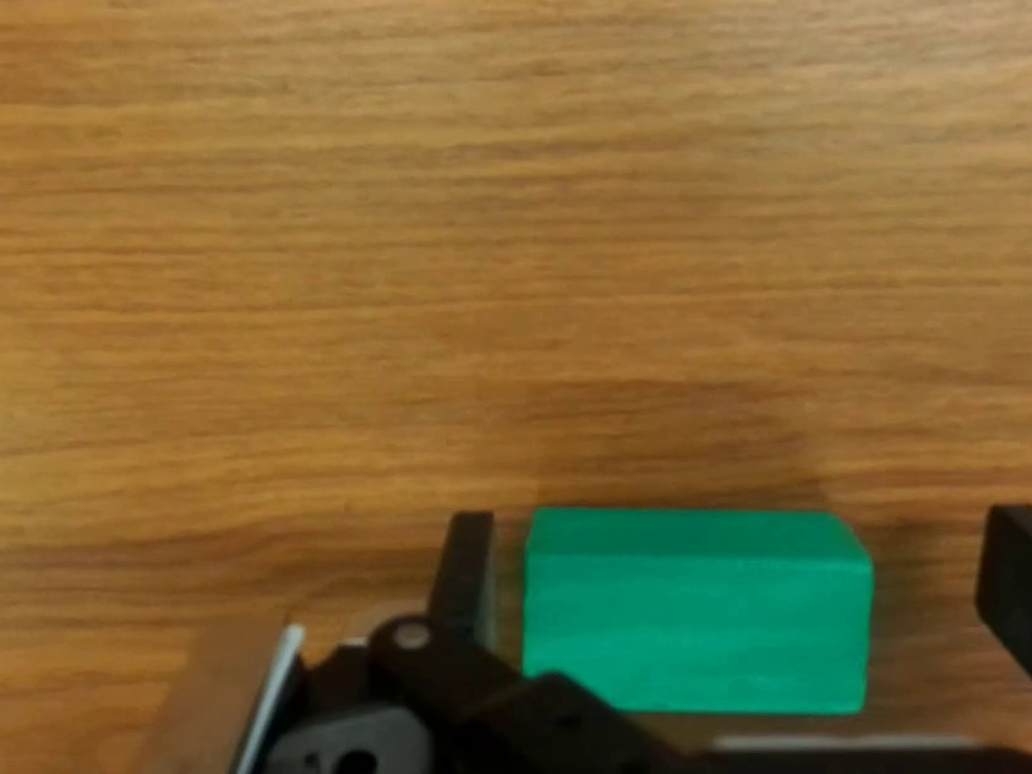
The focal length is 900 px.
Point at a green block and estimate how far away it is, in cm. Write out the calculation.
Location: (700, 619)
Edges: (524, 608), (869, 614)
Size in the image = sqrt((869 - 524)^2 + (614 - 608)^2) = 345 px
Physical size ≈ 6.1 cm
Distance from the camera = focal length * physical size / size in the image = 900 * 6.1 / 345 = 15.9 cm
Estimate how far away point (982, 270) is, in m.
0.174
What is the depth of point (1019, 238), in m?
0.172
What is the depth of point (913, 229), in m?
0.172
